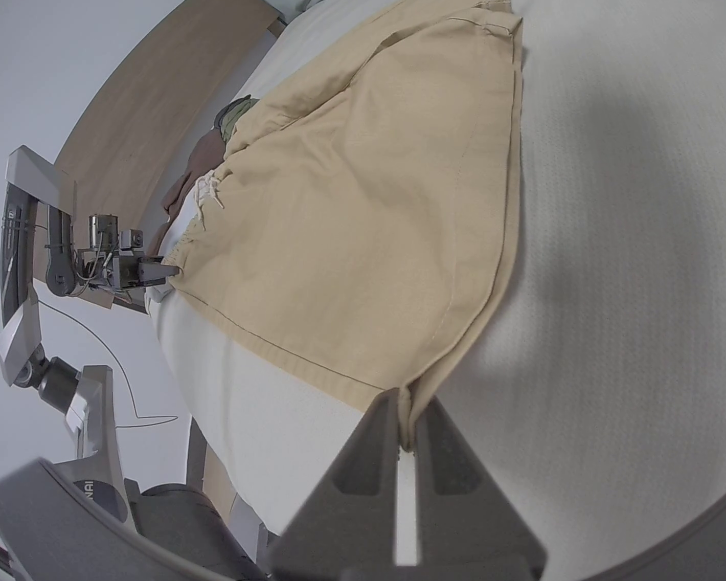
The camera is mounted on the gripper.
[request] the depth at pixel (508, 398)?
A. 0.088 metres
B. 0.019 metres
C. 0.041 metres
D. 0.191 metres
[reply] A
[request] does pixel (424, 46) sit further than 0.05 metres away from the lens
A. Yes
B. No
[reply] A
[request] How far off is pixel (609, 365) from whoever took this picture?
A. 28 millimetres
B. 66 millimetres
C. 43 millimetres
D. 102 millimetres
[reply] B
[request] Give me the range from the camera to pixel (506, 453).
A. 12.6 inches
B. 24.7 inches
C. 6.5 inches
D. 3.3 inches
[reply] D
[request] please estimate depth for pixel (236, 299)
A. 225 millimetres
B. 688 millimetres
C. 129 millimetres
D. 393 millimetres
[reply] A
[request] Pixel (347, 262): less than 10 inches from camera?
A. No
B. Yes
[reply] B
